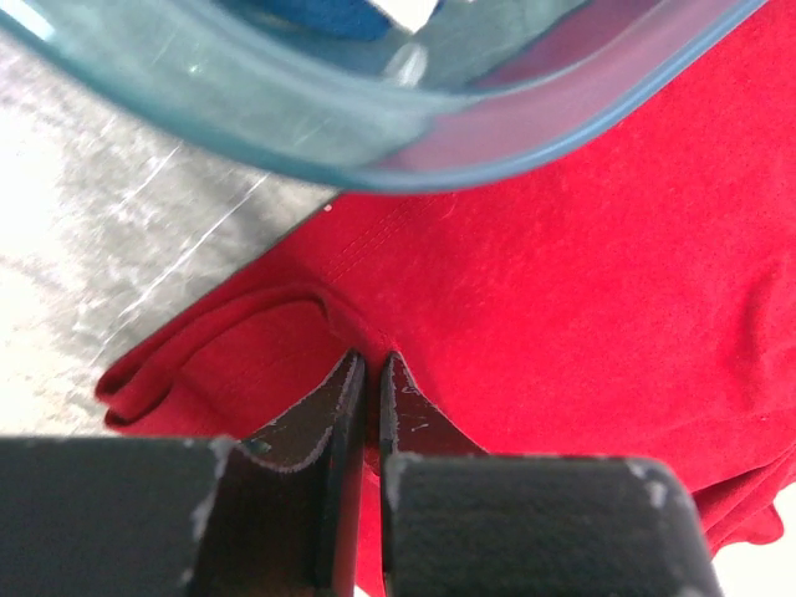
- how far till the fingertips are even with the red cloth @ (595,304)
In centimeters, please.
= 7
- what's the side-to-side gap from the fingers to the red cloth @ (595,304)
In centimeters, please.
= right: 10
